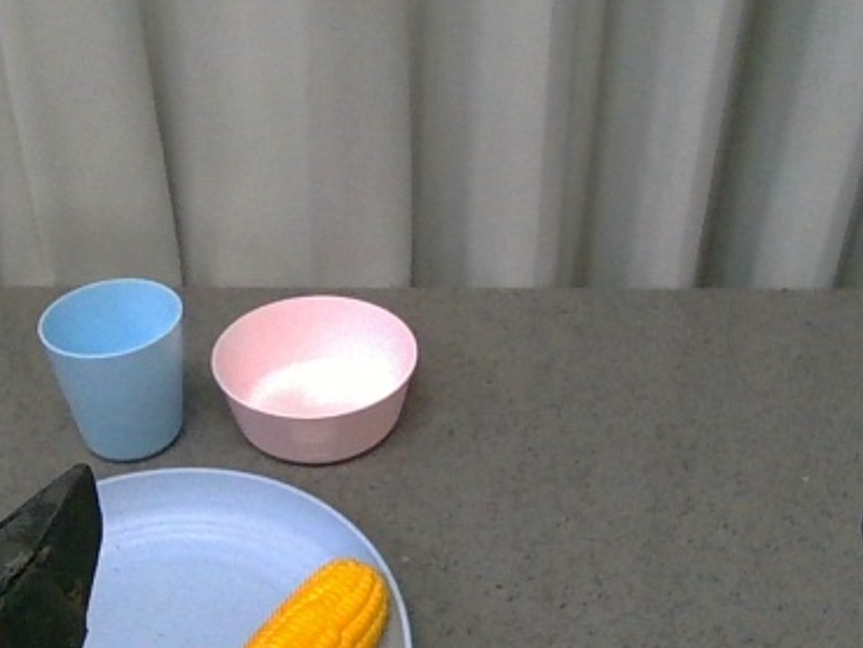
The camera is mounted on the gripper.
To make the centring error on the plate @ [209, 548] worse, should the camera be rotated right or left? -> right
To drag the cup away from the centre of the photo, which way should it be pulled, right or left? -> left
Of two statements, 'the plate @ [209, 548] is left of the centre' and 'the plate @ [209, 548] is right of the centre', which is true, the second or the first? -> the first
